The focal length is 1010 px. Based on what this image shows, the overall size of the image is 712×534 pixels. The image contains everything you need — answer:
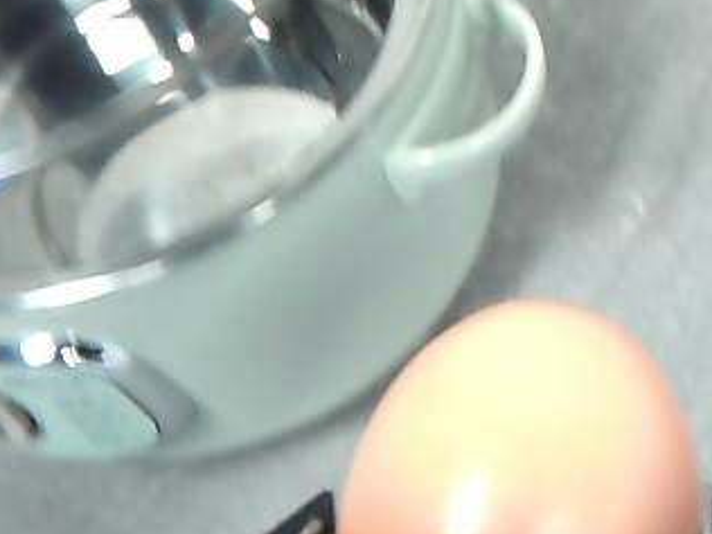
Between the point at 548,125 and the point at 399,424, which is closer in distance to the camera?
the point at 399,424

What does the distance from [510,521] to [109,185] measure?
1.264 feet

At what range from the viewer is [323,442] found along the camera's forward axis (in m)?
0.41

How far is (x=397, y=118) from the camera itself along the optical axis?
1.024ft

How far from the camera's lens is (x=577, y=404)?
0.10 m

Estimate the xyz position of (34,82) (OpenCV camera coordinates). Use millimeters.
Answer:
(-133, -77, 462)

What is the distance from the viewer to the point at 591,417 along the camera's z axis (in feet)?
0.34

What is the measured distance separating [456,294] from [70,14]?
20.1cm

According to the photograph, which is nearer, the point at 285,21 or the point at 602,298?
the point at 602,298

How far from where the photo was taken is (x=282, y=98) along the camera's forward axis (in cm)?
45.3

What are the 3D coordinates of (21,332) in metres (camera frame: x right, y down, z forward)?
(-0.093, 0.019, 0.307)

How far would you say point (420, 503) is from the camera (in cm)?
10.2

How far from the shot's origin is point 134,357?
318mm

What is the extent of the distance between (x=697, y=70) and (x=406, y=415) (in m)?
0.39

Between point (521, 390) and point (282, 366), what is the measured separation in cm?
24.2

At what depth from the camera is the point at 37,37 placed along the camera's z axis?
0.46m

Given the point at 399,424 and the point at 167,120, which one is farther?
the point at 167,120
